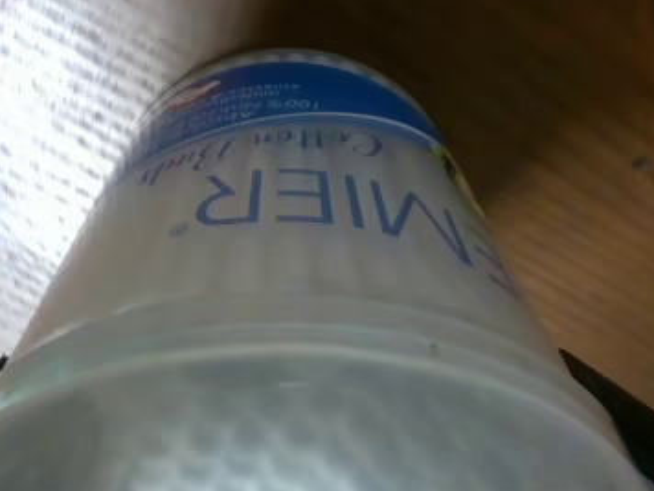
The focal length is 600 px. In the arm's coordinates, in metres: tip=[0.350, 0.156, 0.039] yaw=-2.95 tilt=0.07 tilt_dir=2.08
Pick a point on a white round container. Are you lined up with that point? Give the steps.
White round container: at (285, 366)
Where the gripper would land: (269, 234)
Error right in the picture ≈ 0.001 m
Error up in the picture ≈ 0.035 m (measured in the arm's xy plane; from this camera angle, the point appears below the landing spot)
Picture right, in the arm's axes = (cos(yaw), sin(yaw)) = (cos(-2.95), sin(-2.95)) = (-0.982, -0.190)
Picture up, in the arm's axes = (-sin(yaw), cos(yaw)) = (0.190, -0.982)
Move = error right * picture right + error up * picture up = 0.001 * (-0.982, -0.190) + 0.035 * (0.190, -0.982) = (0.006, -0.035) m
Target = tip + move = (0.350, 0.156) + (0.006, -0.035) = (0.356, 0.121) m
Distance to move = sqrt(0.006^2 + (-0.035)^2) = 0.036 m
Lined up (within 0.02 m)? 0.036 >= 0.02, so no
